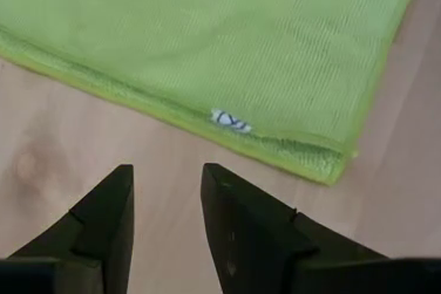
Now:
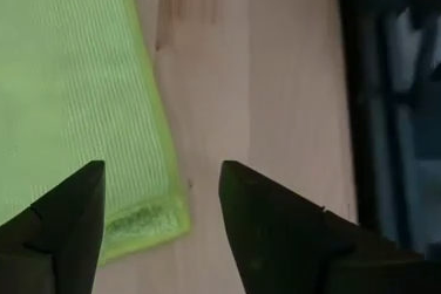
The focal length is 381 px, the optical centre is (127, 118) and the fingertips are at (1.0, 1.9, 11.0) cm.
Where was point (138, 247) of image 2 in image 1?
[288, 169]
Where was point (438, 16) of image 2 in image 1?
out of view
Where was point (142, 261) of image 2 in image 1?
[281, 179]
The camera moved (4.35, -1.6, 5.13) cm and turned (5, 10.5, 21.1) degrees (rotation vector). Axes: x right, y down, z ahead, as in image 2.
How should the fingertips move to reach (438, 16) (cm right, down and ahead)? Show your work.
Same point in image 1: out of view, so can't triangulate
Estimated depth ≈ 17.0 cm
Right of the camera ≈ 14.1 cm
Down from the camera ≈ -4.6 cm
Offset = (right, down, depth) - fingertips = (14.1, -4.6, 17.0) - (1.0, 1.9, 11.0) = (13.1, -6.5, 6.0) cm
Is that point where the fingertips would close? no
